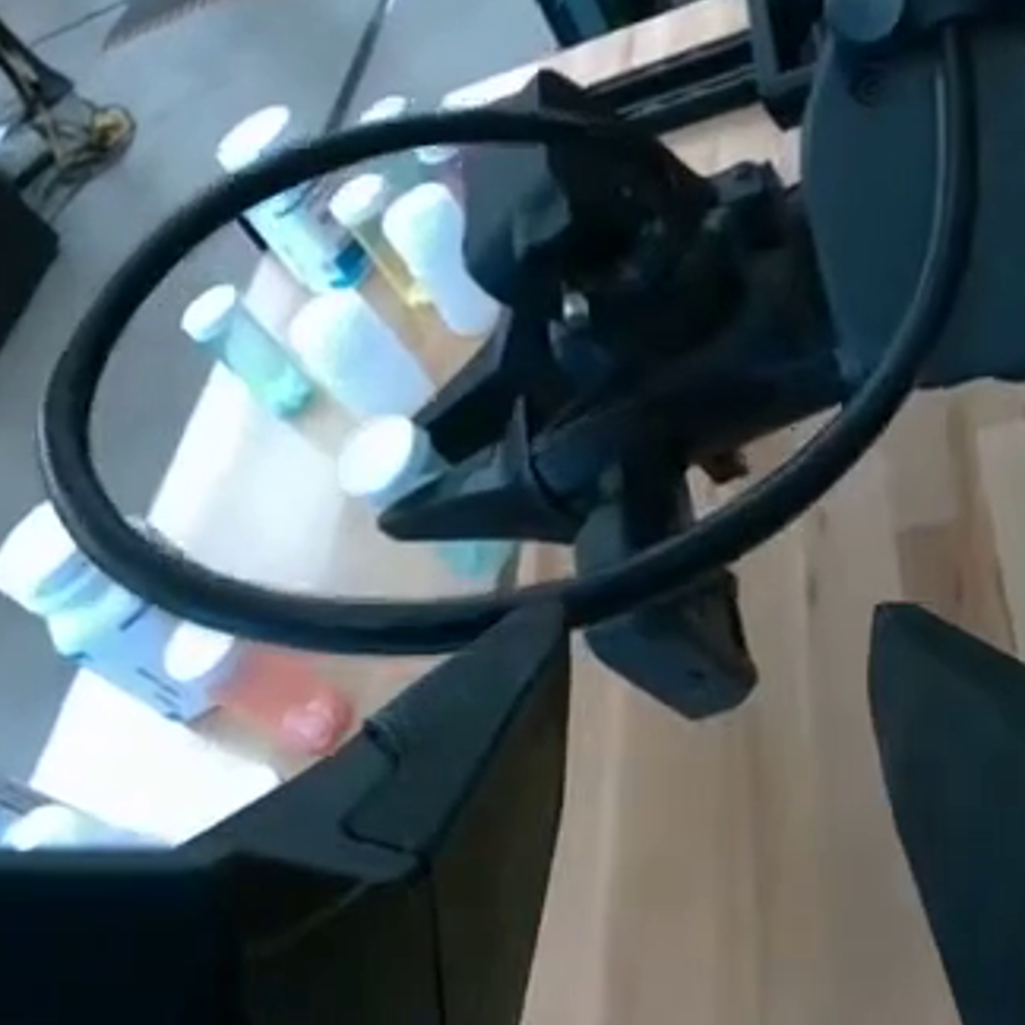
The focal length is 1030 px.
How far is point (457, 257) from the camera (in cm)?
42.4
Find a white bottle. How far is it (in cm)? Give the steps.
Position in the image: (362, 365)
Opposite edges: (328, 390), (390, 327)
Apparent size = sqrt((390 - 328)**2 + (390 - 327)**2) = 88 px
True size ~ 3.5 cm
Distance = focal length * true size / apparent size = 1030 * 3.5 / 88 = 41.0 cm
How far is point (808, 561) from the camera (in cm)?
49.1
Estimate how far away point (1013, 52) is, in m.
0.16
